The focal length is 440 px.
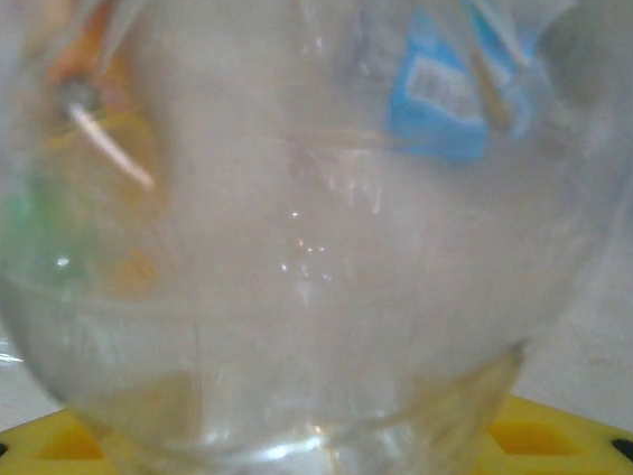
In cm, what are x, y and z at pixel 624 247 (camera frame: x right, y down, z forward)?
(15.9, 0.5, 23.2)

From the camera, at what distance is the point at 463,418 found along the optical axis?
0.240 feet

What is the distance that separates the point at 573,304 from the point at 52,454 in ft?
0.792

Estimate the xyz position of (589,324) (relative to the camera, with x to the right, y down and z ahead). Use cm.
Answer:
(14.0, 4.4, 23.0)

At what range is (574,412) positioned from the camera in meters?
0.227

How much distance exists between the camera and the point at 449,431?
0.069 meters

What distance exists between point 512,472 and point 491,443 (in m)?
0.011

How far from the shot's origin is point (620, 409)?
0.735 ft

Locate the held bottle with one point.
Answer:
(304, 240)

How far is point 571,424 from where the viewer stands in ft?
0.228

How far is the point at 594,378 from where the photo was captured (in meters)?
0.227

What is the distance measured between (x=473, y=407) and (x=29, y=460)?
0.068m

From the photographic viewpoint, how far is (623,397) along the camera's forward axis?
22.4cm

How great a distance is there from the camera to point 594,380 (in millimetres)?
227
